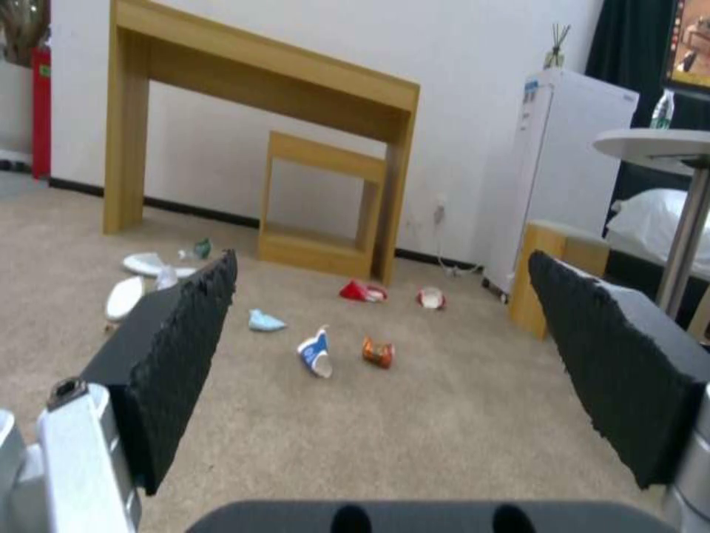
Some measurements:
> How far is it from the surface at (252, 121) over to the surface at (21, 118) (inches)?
Around 52.7 in, point to point.
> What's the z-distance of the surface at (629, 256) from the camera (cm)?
About 257.9 cm from the camera.
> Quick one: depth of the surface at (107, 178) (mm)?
About 1513 mm from the camera.
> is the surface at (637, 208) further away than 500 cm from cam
No.
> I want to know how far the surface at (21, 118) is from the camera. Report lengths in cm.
Maybe 207.1 cm.
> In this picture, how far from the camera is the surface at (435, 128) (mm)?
Estimated at 2396 mm.
